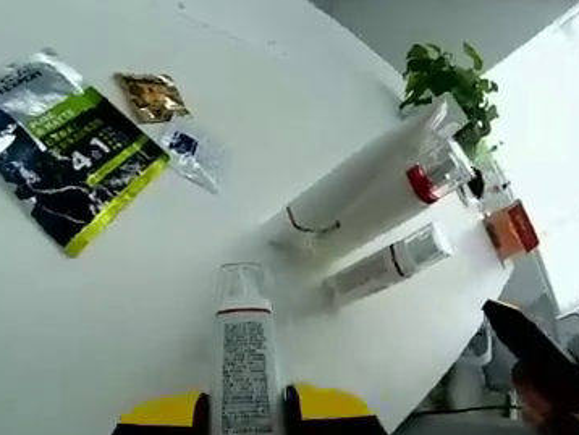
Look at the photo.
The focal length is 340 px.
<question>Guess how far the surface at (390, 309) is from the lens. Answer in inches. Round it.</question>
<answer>16in.</answer>
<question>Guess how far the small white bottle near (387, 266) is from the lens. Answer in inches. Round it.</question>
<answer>11in.</answer>
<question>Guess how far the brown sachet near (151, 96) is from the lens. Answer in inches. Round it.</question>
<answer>11in.</answer>
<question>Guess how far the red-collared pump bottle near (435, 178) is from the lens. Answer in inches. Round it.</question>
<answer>10in.</answer>
